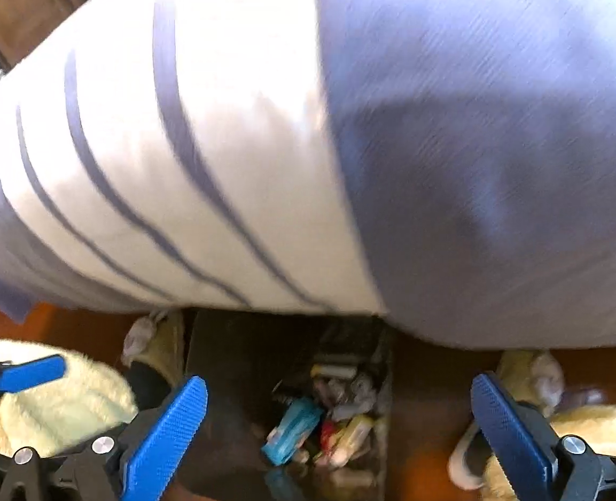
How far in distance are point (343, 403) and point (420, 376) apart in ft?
0.39

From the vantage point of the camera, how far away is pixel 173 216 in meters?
0.13

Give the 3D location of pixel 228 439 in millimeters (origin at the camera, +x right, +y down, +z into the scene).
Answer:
(-122, 270, 413)

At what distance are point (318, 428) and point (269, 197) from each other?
41.4cm

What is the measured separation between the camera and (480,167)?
0.08 metres

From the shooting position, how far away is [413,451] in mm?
387

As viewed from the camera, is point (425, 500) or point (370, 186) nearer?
point (370, 186)

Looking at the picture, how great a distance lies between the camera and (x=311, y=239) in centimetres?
12.5

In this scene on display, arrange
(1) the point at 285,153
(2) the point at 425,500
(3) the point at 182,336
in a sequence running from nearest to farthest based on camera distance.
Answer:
(1) the point at 285,153
(2) the point at 425,500
(3) the point at 182,336

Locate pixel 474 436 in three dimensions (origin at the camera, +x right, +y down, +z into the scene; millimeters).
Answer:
(225, 251, 356)

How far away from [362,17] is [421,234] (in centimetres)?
6.8

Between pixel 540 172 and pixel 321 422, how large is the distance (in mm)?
443

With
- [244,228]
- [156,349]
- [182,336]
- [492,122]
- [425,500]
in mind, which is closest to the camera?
[492,122]

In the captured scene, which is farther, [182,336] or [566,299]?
[182,336]

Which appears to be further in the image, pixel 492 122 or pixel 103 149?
pixel 103 149

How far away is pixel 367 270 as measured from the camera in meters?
0.14

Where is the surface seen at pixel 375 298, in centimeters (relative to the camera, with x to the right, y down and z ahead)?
(3.7, 2.6, 17.7)

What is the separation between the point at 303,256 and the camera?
0.14 metres

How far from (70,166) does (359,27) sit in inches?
4.94

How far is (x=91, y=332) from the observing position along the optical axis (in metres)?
0.56

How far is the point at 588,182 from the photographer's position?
0.07 meters

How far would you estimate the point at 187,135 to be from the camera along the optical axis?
9.4cm

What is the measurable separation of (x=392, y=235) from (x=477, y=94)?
0.05m
